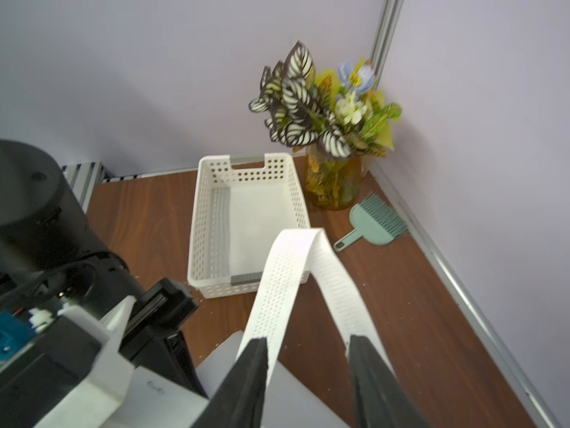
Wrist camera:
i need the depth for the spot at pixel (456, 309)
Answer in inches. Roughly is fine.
It's 18 in away.
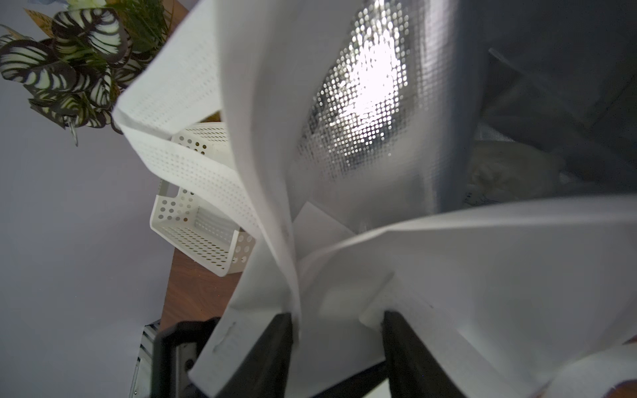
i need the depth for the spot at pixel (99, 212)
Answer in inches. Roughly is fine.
It's 20 in away.
